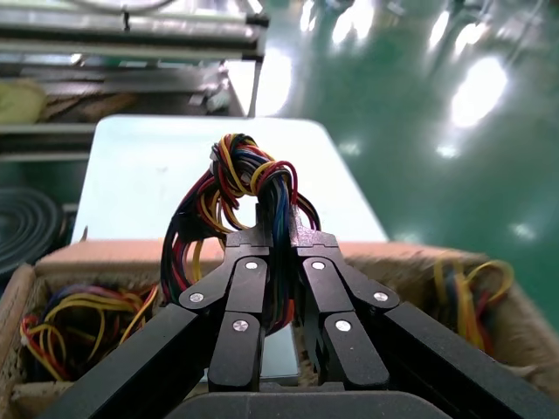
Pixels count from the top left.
The distance from the camera to the power supply near (272, 353) comes out to 28.0 cm.
Relative to the camera, the spot at (90, 101) sits at a depth of 155.2 cm.
Looking through the camera, the spot at (62, 152) is about 132.0 cm away.
From the look of it, the spot at (7, 303) is 23.5 cm from the camera.
The spot at (452, 292) appears at a camera distance of 31.9 cm.
Relative to the camera, the spot at (192, 153) sits at a depth of 88.8 cm.
From the viewpoint of this photo, the spot at (334, 342) is 8.5 cm away.
